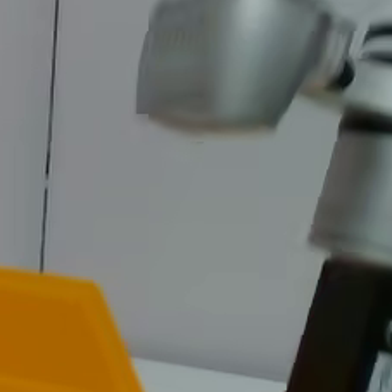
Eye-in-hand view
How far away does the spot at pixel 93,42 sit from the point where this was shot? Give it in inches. About 37.1 inches.
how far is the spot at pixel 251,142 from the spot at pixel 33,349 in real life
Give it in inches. About 14.4 inches.
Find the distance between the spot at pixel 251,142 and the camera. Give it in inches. About 35.4 inches.
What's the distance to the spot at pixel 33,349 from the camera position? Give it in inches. About 23.1 inches.
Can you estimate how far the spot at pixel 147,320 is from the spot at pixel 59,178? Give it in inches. About 6.0 inches.
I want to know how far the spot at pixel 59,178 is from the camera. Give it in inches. About 37.6 inches.
